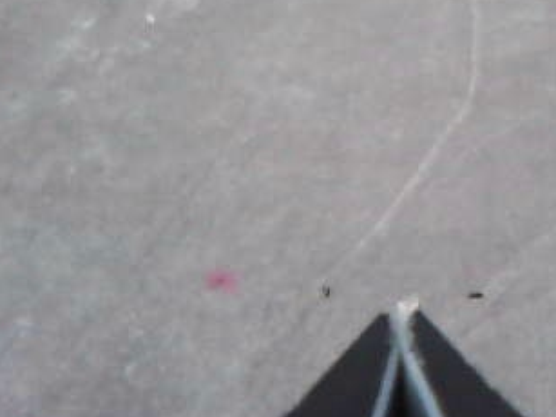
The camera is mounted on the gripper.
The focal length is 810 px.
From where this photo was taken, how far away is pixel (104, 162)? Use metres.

~0.349 m

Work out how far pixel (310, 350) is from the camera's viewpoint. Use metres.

~0.267 m

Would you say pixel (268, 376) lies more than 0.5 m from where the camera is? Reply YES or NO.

NO

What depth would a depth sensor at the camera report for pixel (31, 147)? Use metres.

~0.356 m

